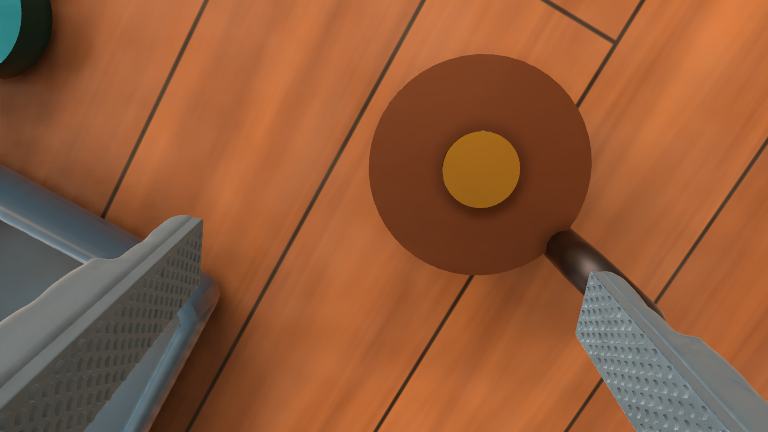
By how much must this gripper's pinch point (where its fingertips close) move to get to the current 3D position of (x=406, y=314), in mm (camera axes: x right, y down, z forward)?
(10, 37, 151)

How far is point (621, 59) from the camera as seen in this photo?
0.328 m

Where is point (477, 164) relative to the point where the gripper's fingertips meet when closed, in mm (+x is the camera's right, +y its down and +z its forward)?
(38, -43, 64)

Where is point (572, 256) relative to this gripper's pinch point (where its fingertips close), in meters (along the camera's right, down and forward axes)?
(0.075, -0.004, 0.048)

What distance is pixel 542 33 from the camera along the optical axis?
32.6 cm

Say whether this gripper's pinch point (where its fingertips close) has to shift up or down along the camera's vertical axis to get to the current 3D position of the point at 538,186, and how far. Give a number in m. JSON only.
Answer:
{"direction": "up", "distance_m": 0.034}

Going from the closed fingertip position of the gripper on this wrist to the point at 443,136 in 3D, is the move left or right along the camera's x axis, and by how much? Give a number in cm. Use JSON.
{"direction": "right", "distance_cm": 2.3}

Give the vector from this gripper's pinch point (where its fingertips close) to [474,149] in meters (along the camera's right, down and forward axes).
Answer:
(0.037, -0.050, 0.063)

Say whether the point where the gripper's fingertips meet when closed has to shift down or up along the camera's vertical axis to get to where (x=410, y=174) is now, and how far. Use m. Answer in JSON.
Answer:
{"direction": "up", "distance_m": 0.039}

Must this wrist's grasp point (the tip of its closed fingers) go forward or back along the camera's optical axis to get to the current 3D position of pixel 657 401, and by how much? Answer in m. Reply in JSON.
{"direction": "back", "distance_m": 0.059}

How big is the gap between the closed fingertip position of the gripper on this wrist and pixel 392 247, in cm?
14.3

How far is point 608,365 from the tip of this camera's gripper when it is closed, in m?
0.072

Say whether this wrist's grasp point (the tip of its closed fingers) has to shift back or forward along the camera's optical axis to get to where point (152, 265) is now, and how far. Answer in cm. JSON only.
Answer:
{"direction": "back", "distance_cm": 4.8}

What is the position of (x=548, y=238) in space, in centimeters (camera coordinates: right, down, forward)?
(7.6, 1.0, 28.3)

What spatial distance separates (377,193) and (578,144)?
9.2cm

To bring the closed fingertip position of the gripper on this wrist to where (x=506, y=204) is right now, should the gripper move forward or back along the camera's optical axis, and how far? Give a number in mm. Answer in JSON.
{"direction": "forward", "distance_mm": 72}

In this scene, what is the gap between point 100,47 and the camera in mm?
331

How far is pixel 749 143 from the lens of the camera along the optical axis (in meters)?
0.336

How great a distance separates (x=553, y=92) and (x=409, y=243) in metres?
0.093

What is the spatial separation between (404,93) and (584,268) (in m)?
0.106
